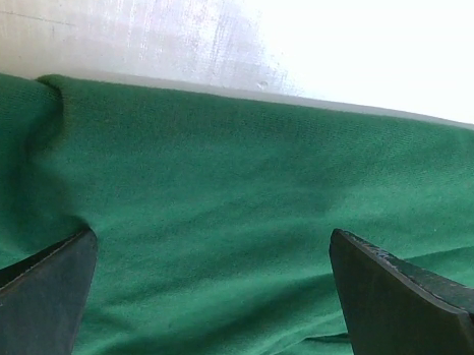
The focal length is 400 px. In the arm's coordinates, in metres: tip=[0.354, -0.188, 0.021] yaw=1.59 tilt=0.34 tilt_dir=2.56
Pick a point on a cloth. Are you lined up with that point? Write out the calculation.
Cloth: at (223, 206)
Where the gripper would land: (202, 230)
Offset right in the image ≈ 0.007 m
Offset up in the image ≈ 0.011 m
Image right, in the arm's axes = (cos(yaw), sin(yaw)) = (cos(1.59), sin(1.59)) = (-0.019, 1.000)
Image up, in the arm's axes = (-sin(yaw), cos(yaw)) = (-1.000, -0.019)
Move = offset right · image right + offset up · image up = 0.007 · (-0.019, 1.000) + 0.011 · (-1.000, -0.019) = (-0.011, 0.007) m
New position = tip + move = (0.354, -0.188) + (-0.011, 0.007) = (0.343, -0.181) m
Length of the move = √((-0.011)² + 0.007²) = 0.013 m
Lined up (within 0.02 m)? 0.013 < 0.02, so yes
